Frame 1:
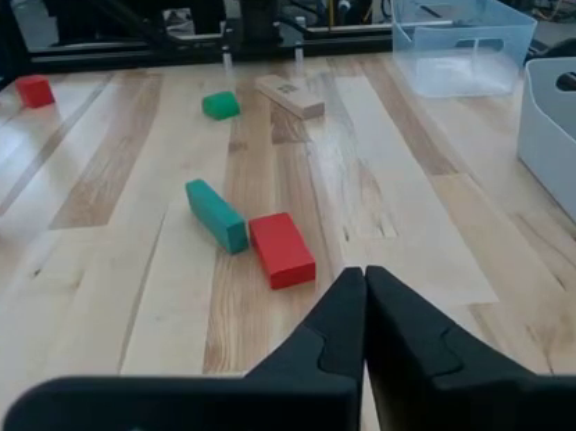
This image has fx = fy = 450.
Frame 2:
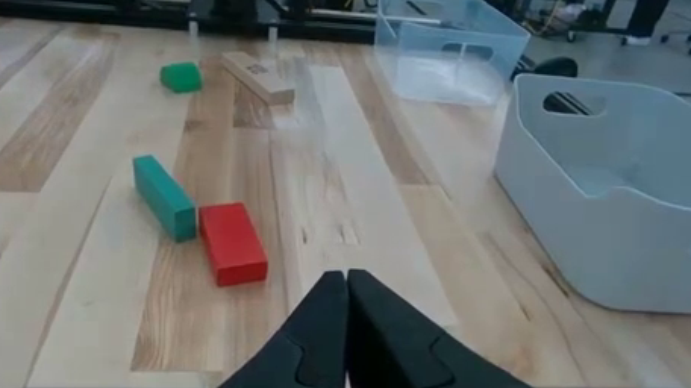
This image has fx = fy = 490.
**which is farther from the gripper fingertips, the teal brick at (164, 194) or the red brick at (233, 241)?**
The teal brick

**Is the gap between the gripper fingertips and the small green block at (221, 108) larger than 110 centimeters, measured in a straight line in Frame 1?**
No

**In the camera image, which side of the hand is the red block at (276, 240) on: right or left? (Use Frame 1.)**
Left

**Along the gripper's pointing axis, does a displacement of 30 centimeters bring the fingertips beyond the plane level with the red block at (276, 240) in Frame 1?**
Yes

